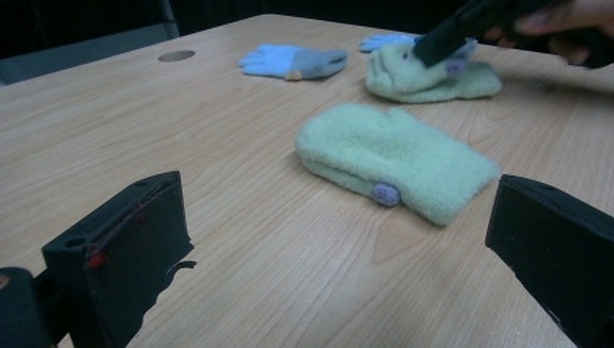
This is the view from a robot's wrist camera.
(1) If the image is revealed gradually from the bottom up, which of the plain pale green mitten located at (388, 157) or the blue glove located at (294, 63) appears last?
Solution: the blue glove
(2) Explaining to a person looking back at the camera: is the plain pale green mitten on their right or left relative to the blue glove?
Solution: left
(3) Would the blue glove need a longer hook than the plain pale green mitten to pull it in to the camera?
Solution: yes
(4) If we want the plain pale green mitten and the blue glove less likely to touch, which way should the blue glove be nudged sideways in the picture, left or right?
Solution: left
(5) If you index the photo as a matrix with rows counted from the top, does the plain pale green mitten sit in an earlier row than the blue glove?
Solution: no
